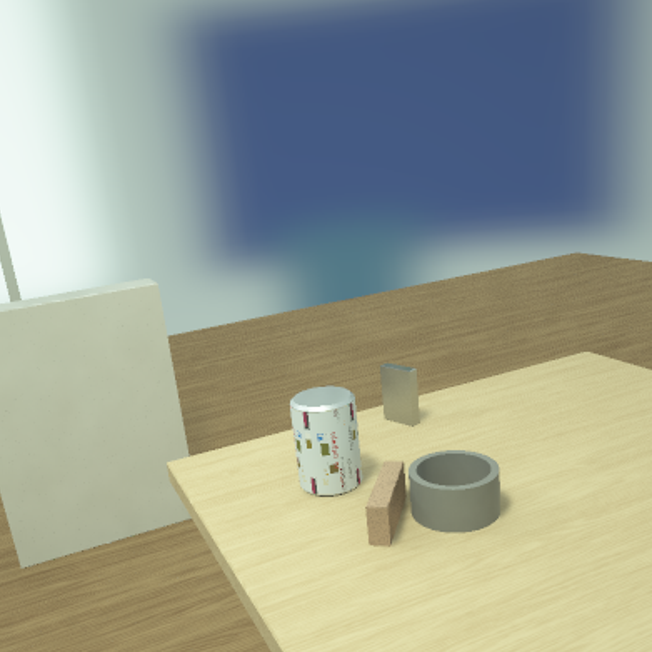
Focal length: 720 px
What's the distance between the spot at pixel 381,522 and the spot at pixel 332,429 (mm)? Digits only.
131

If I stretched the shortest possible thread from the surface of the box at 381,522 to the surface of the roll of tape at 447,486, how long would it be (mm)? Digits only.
10

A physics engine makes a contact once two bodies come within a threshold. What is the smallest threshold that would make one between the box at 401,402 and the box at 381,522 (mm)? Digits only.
198

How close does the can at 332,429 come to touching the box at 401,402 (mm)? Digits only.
149

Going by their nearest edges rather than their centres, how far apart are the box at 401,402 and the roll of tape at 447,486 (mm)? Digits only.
191

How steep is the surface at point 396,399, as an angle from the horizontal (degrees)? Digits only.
90

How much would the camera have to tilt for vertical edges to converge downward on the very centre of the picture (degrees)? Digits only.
76

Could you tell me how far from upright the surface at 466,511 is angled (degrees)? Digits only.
0

